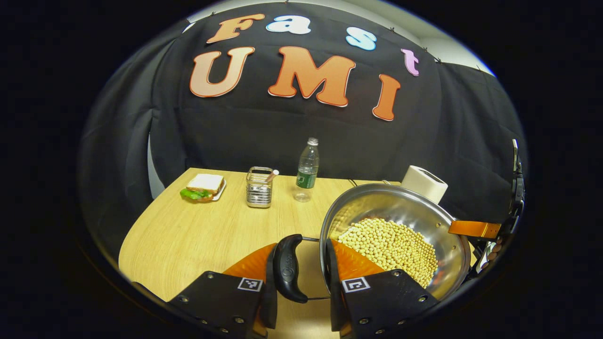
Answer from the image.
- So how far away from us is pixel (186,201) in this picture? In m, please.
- Approximately 0.364 m.
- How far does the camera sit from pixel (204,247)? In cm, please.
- Maybe 24.5 cm.
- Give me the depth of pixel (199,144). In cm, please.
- Estimated at 62.5 cm.
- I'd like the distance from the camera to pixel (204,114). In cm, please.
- Maybe 55.1 cm.
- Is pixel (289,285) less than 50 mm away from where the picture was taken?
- No.
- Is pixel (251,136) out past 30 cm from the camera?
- Yes.
